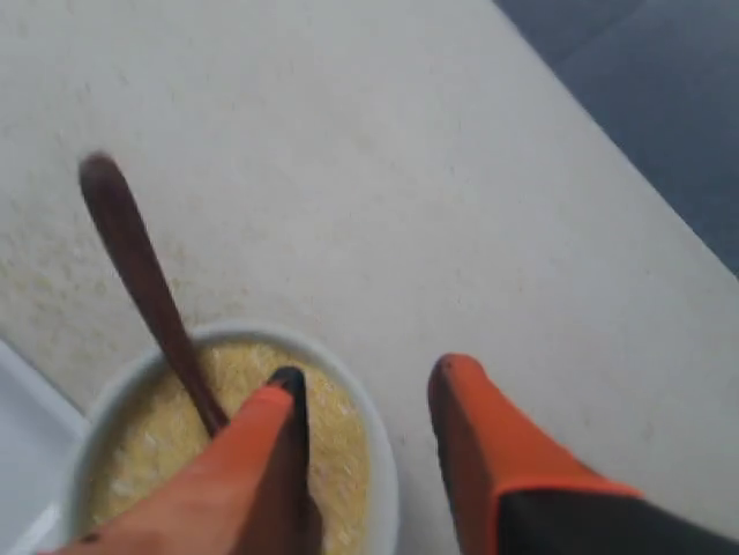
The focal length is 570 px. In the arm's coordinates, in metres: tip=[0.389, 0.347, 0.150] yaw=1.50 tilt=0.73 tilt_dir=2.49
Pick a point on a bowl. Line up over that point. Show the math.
Bowl: at (383, 505)
Spot straight below the gripper: (231, 400)
Error right in the image ≈ 0.066 m
Error up in the image ≈ -0.042 m
Image right, in the arm's axes = (cos(yaw), sin(yaw)) = (cos(1.50), sin(1.50)) = (0.071, 0.997)
Image up, in the arm's axes = (-sin(yaw), cos(yaw)) = (-0.997, 0.071)
Move = error right · image right + error up · image up = 0.066 · (0.071, 0.997) + (-0.042) · (-0.997, 0.071) = (0.047, 0.063) m
Target = tip + move = (0.389, 0.347) + (0.047, 0.063) = (0.436, 0.410) m
Distance to move = √(0.047² + 0.063²) = 0.079 m
Lined up before moving (within 0.02 m)? 0.079 ≥ 0.02, so no
